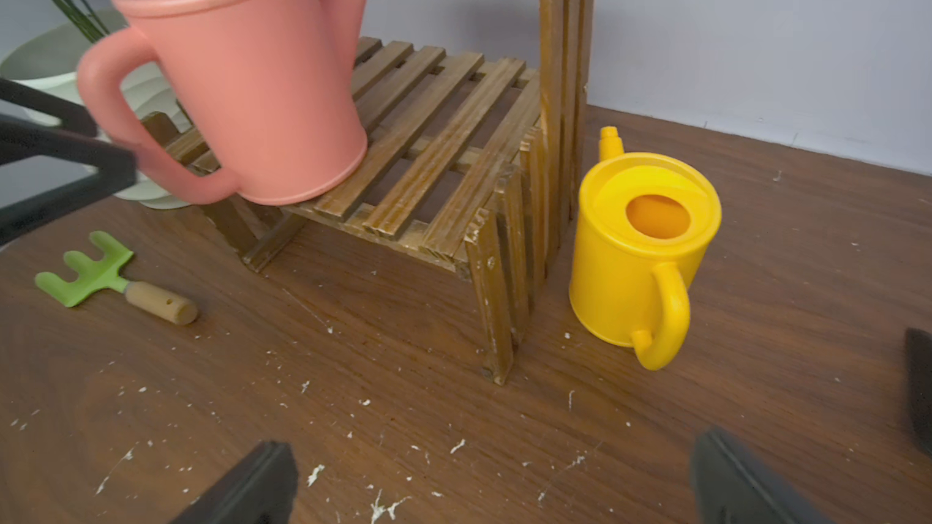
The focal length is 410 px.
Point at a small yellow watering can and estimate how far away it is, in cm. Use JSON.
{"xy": [650, 204], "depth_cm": 29.3}
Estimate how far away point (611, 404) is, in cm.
31.5
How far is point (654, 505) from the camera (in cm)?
27.1
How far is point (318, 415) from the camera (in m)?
0.333
